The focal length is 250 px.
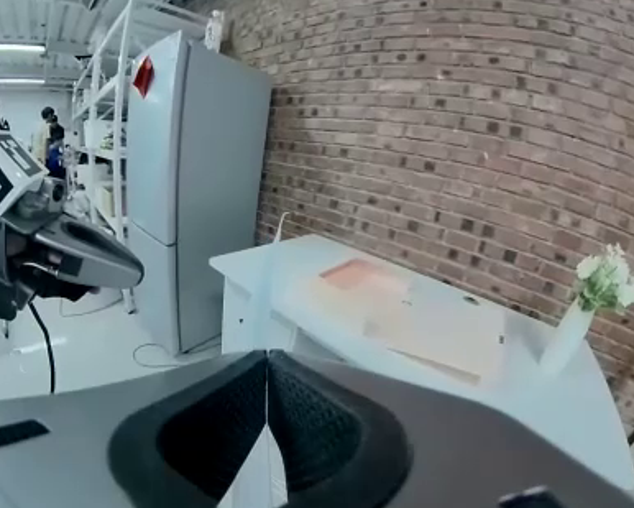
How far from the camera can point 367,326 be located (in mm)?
560

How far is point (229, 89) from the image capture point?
0.89 meters

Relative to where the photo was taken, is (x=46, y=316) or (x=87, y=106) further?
(x=87, y=106)

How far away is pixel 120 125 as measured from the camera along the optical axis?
0.94m

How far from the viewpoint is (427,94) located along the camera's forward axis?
0.82m

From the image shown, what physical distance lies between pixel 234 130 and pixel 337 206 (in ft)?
1.94

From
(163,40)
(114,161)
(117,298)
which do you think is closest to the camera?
(163,40)

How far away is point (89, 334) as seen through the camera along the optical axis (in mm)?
1059

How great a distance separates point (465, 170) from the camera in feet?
2.71

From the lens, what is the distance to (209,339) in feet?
4.38

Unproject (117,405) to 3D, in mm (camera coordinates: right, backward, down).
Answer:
(-48, -46, 40)

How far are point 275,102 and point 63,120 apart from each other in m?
6.11

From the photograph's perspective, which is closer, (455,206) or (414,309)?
(414,309)

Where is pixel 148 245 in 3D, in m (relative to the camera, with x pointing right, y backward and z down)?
(-0.791, -1.003, -0.028)

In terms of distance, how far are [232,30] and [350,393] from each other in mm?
1991

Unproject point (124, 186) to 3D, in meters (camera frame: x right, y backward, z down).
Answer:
(-1.097, -1.119, -0.377)

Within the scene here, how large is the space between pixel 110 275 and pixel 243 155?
108.2cm

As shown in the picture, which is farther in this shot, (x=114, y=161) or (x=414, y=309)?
(x=114, y=161)

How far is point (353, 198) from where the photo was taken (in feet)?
3.57

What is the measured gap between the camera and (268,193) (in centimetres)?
134.2

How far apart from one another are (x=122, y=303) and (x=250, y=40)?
6.442 ft

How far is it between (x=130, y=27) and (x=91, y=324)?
5.763ft

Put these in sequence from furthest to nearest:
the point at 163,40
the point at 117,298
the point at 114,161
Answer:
the point at 117,298 → the point at 114,161 → the point at 163,40
